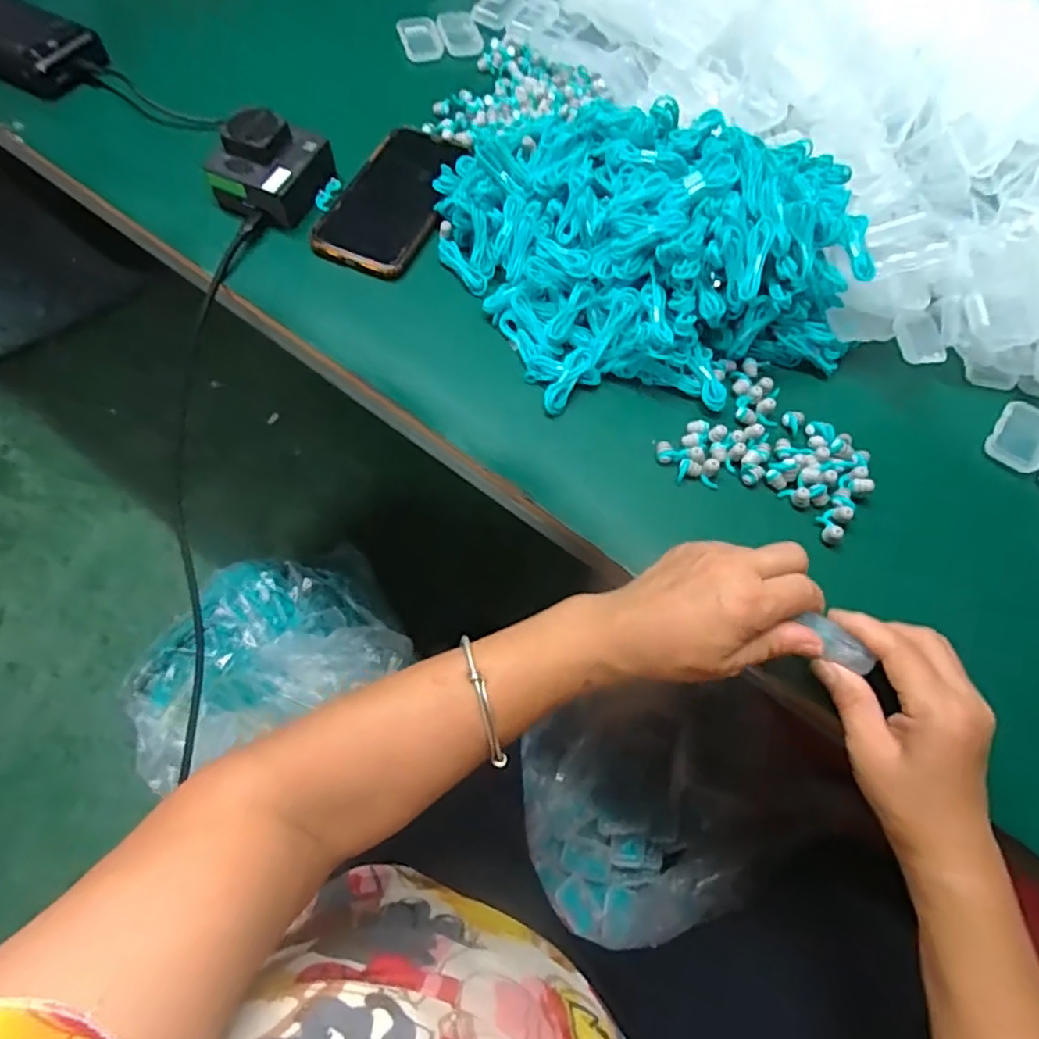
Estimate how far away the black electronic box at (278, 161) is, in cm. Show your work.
Opposite edges: (221, 127), (327, 183)
Physical size across the view ≈ 9.5 cm
Size in the image = √((327 − 221)² + (183 − 127)²) = 120 px
Focal length ≈ 620 px
Distance from the camera = focal length × physical size / size in the image = 620 × 9.5 / 120 = 49.1 cm
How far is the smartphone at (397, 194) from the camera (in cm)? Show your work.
Opposite edges: (438, 139), (347, 265)
Physical size across the view ≈ 12.7 cm
Size in the image = √((438 − 347)² + (265 − 139)²) = 155 px
Distance from the camera = focal length × physical size / size in the image = 620 × 12.7 / 155 = 50.8 cm
